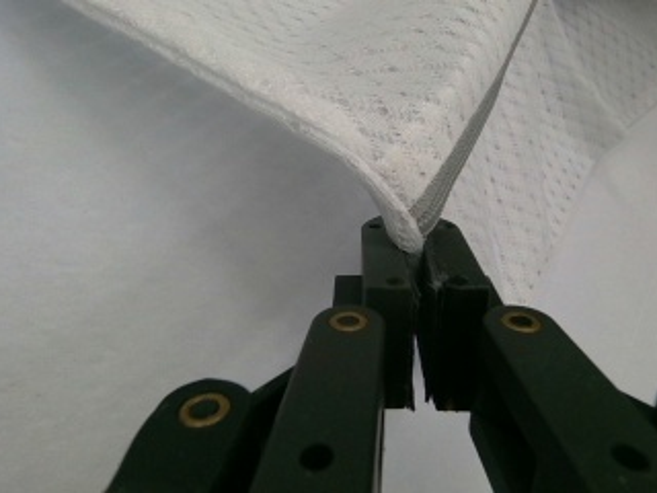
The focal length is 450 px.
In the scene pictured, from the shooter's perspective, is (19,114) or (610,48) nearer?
(19,114)

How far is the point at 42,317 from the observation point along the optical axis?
10.3 cm

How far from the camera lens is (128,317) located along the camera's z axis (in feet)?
0.354

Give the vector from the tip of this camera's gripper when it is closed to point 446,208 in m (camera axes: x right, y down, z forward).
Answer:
(0.021, -0.015, 0.037)

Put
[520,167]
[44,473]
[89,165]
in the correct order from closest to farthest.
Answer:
[44,473] < [89,165] < [520,167]

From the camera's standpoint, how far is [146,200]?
117mm

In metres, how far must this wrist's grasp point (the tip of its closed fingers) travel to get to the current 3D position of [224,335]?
0.049

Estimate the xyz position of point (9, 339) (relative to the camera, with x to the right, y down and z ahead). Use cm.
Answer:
(-6.8, 2.0, 10.0)

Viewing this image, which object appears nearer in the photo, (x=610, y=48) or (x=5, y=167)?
(x=5, y=167)

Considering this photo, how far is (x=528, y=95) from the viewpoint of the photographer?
0.576ft

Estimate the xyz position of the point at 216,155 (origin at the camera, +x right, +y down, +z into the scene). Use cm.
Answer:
(-3.1, -2.5, 12.6)

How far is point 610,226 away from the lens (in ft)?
0.582

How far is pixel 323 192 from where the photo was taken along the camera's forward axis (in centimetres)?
13.3

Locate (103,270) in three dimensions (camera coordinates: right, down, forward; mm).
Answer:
(-53, 6, 109)

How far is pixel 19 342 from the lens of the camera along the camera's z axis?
100 mm

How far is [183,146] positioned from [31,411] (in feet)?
0.233

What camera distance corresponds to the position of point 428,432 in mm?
125

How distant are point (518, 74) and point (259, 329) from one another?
0.144 meters

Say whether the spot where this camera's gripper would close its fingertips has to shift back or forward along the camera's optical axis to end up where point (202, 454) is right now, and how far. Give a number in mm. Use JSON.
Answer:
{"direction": "back", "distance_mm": 59}

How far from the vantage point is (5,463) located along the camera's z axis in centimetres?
9.3

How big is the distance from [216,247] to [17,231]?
0.143 feet

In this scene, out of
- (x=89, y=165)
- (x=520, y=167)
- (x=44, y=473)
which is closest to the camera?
(x=44, y=473)

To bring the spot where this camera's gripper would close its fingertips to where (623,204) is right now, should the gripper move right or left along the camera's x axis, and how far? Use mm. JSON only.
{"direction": "right", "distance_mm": 110}

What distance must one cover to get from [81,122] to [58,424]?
72mm

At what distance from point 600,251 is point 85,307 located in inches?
7.02

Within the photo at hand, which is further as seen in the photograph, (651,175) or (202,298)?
(651,175)
